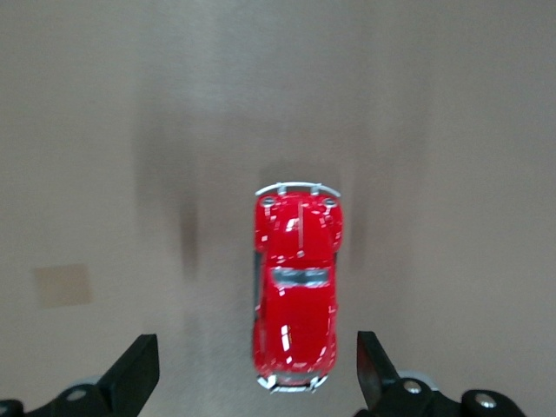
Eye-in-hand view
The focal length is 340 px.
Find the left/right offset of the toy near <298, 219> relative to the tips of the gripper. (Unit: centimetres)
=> 1.9 cm to the right
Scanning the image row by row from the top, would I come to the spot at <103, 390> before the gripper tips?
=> no
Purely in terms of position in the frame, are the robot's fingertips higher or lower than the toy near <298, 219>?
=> lower
